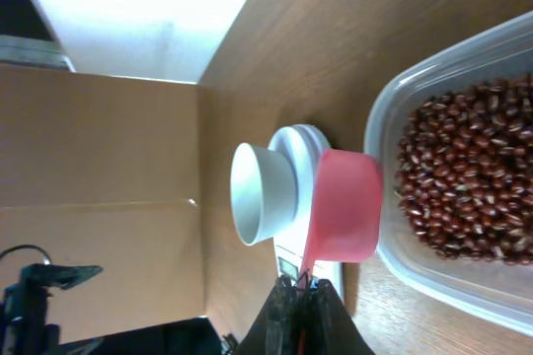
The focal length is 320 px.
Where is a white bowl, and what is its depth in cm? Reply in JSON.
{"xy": [264, 196], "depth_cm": 32.8}
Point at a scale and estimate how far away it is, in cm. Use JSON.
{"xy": [298, 141], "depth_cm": 35.9}
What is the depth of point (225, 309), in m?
0.85
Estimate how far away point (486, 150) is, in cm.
15.7
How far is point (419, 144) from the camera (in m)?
0.18
